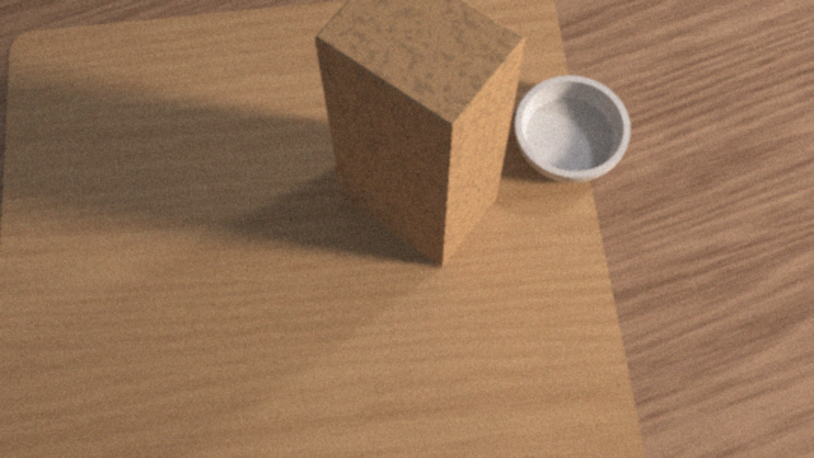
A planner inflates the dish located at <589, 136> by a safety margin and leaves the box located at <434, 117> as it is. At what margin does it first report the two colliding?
~0.02 m
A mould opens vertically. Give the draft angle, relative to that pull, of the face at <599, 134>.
~90 degrees
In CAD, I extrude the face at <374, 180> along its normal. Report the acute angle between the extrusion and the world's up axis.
~90 degrees
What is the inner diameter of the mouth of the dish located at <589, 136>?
~0.05 m
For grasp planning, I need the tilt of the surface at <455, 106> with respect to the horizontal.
~1 degree
